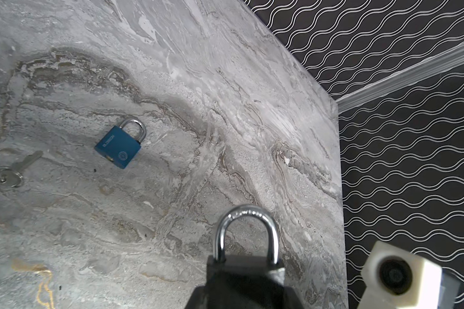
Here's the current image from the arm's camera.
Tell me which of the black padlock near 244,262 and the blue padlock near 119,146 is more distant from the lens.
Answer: I think the blue padlock.
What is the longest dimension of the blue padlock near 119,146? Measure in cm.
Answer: close to 6 centimeters
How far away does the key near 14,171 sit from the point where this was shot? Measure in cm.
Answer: Its depth is about 20 centimeters.
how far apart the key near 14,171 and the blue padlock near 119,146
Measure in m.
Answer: That's roughly 0.09 meters.
